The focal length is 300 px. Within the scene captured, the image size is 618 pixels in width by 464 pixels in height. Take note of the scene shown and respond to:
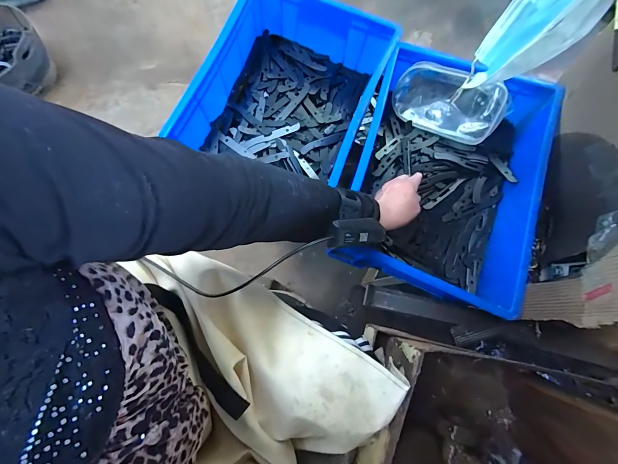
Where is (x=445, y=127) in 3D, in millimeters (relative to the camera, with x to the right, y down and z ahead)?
(264, -202, 574)

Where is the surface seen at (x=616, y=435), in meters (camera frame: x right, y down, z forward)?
(0.328, 0.217, 0.316)

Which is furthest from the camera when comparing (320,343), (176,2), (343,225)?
(176,2)

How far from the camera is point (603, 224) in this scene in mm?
378

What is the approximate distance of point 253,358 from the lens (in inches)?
13.43

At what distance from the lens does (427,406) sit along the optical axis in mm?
483

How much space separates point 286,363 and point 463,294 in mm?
290

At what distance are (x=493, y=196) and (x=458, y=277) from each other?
171 mm

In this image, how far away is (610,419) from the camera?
1.062 feet

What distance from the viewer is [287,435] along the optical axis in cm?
36.0

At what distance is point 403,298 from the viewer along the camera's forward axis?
20.23 inches

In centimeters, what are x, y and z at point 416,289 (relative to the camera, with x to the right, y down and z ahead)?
(18.7, 9.9, 51.3)

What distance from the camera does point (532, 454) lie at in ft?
1.490

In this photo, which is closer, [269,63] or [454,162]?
[454,162]

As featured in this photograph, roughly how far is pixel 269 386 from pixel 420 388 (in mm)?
300

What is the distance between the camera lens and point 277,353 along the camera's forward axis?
0.354 meters

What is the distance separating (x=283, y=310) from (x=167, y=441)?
20.3cm

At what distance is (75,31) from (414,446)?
207.7 centimetres

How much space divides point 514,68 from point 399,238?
1.018ft

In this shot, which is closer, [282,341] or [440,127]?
[282,341]

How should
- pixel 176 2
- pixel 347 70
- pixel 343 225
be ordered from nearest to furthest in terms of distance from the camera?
pixel 343 225
pixel 347 70
pixel 176 2

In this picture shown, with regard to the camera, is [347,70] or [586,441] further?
[347,70]

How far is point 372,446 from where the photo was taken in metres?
0.382
